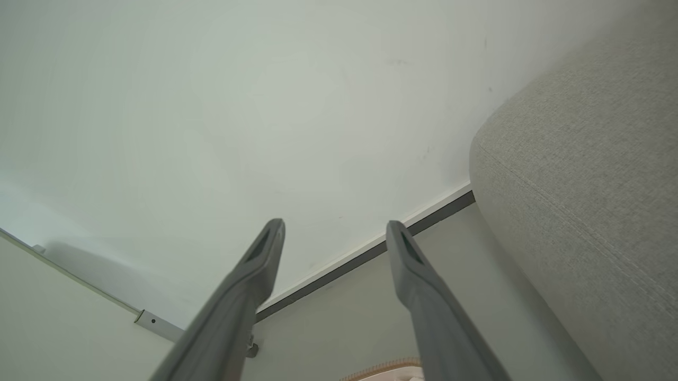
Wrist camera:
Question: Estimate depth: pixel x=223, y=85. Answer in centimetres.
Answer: Somewhere near 56.9 centimetres.

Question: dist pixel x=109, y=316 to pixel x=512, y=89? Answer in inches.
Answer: I'd say 49.1 inches.

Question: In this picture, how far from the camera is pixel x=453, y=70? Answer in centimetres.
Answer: Around 54.4 centimetres.

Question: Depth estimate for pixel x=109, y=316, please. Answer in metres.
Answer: It's roughly 0.751 metres from the lens.

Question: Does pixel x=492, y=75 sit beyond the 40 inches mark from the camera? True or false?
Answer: false

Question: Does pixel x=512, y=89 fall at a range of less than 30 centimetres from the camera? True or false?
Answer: false

